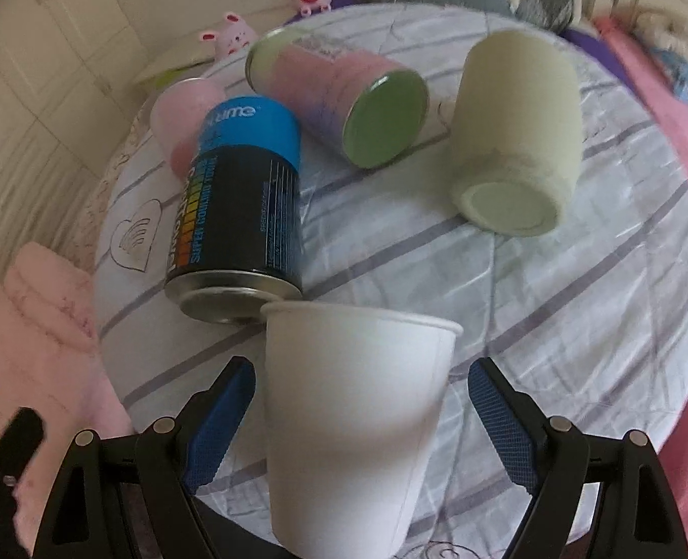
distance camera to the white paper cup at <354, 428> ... 8.0 cm
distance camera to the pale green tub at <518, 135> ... 10.3 cm
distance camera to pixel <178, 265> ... 11.3 cm
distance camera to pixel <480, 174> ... 11.6 cm
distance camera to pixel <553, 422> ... 6.6 cm
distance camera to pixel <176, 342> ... 16.5 cm
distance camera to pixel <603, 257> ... 13.0 cm
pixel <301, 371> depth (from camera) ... 8.6 cm
